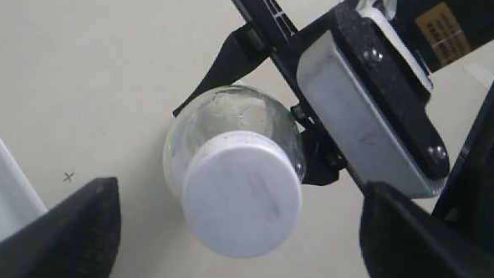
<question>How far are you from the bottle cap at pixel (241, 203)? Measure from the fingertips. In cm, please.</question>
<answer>0.3 centimeters</answer>
